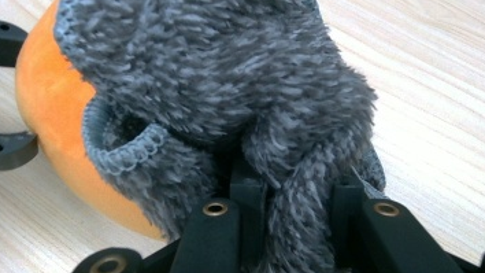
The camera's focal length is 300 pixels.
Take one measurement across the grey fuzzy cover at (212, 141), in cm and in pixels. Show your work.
Real span ≈ 7.7 cm
Endpoints: (85, 141), (369, 141)
Span in pixels = 369 - 85 = 284 px
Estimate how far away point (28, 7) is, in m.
0.222
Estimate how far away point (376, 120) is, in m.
0.197
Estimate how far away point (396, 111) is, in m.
0.199
